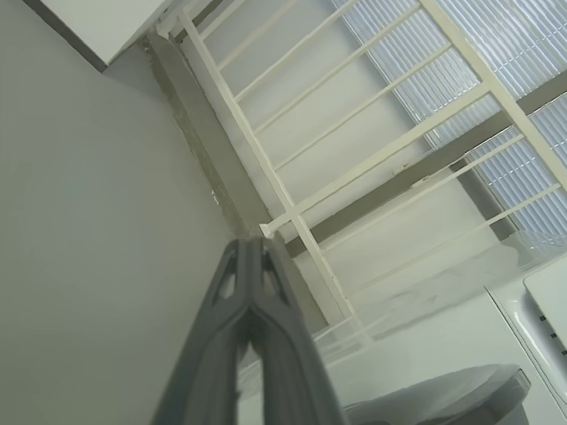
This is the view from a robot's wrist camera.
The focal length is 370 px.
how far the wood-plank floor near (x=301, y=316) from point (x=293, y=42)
no wood-plank floor in view

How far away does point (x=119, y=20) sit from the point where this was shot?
1077 millimeters

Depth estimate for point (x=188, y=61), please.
1463 millimeters

